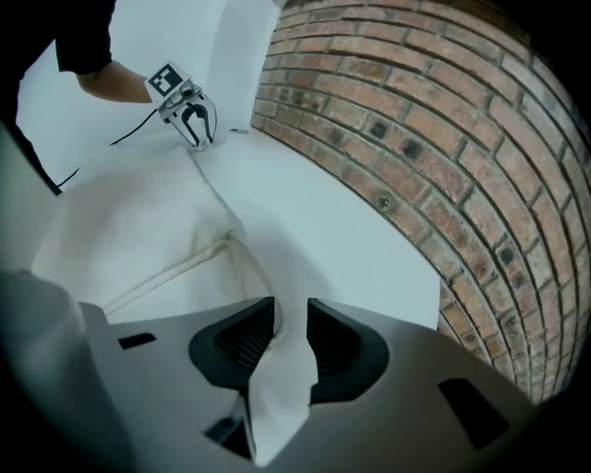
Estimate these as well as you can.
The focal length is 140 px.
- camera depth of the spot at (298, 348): 97 millimetres
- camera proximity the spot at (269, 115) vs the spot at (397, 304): The spot at (397, 304)
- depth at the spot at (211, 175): 213 millimetres
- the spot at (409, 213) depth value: 240 millimetres
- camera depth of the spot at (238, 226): 160 millimetres
